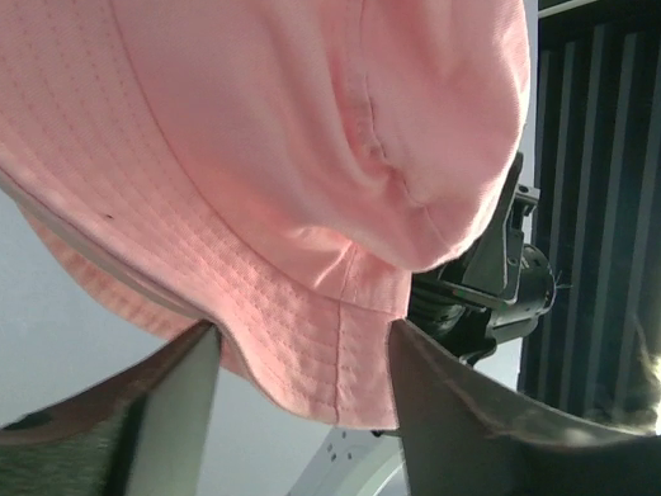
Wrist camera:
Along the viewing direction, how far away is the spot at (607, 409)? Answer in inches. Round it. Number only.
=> 91
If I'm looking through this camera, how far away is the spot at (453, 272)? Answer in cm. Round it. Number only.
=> 24
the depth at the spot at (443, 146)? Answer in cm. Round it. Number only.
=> 19
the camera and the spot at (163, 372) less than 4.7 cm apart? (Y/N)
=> N
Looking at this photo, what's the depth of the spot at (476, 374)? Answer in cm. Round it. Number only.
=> 10
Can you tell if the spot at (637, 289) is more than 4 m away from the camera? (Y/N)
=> N
